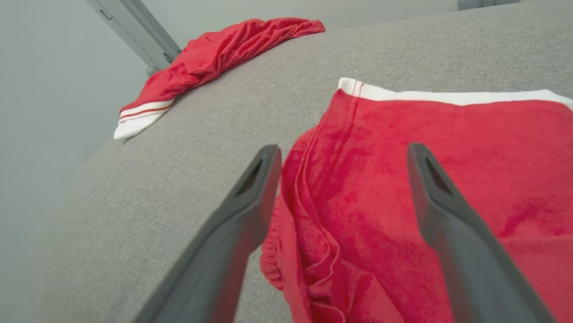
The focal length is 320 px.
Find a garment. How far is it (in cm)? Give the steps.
Pixel: (224, 48)
Endpoints: (120, 111), (290, 17)
Size in pixels = √((290 - 120)² + (111 - 17)²) = 194 px
Real size ≈ 30.7 cm
Distance from the camera = focal length · real size / size in pixels = 320 · 30.7 / 194 = 50.6 cm
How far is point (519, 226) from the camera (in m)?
0.141
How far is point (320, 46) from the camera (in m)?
0.426
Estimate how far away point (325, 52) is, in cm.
40.4
